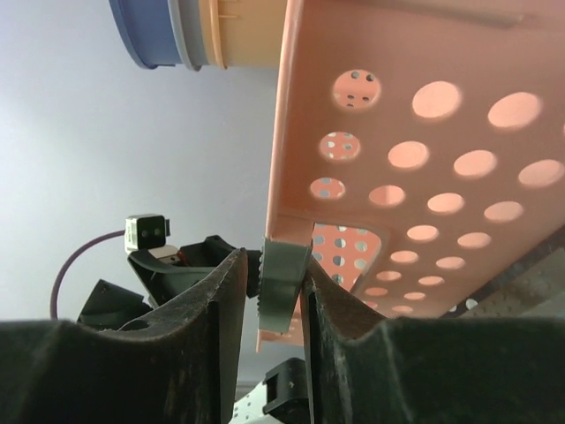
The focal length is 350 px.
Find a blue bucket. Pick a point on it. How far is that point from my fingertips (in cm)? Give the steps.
Where the fingertips would meet: at (271, 260), depth: about 14.9 cm
Blue bucket: at (144, 24), depth: about 37.6 cm
Ahead = object depth - fingertip depth = 37.6 - 14.9 = 22.7 cm
Right of the fingertips: about -14.9 cm
Down from the fingertips: about -22.8 cm
Straight-line distance = sqrt(ahead^2 + right^2 + down^2) = sqrt(22.7^2 + (-14.9)^2 + (-22.8)^2) = 35.5 cm
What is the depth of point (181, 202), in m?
0.717
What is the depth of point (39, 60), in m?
0.611
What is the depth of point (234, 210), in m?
0.729
